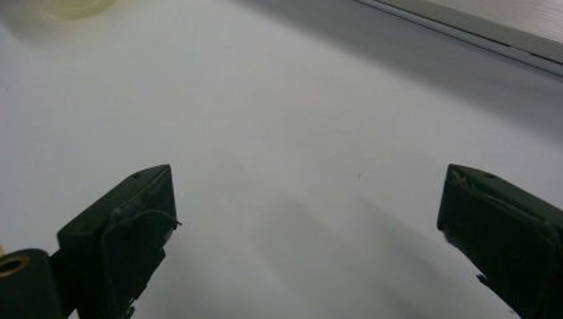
**Distance of the surface at (121, 225) from the lens in inches?**
2.6 in

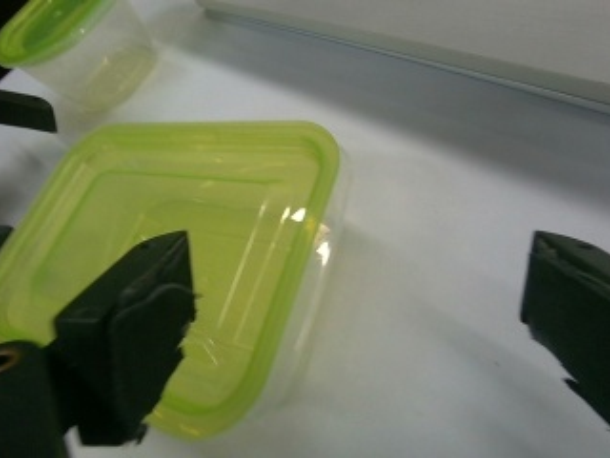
**Distance of the surface at (527, 348) from the lens in inches?**
5.4 in

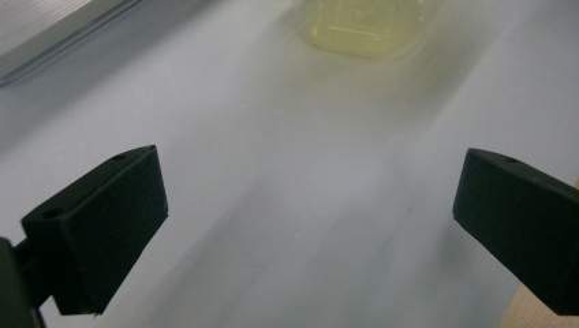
**Distance of the surface at (115, 37) from the lens in inches?**
7.1 in

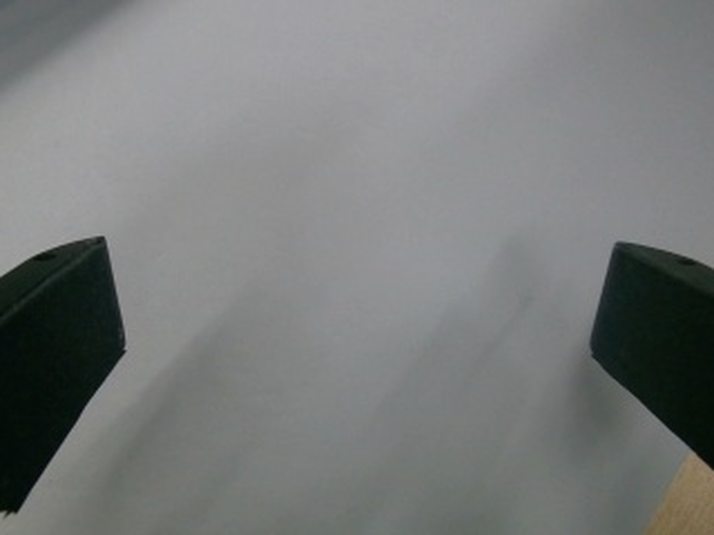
**Distance of the surface at (387, 484) from the lens in inches?**
4.1 in

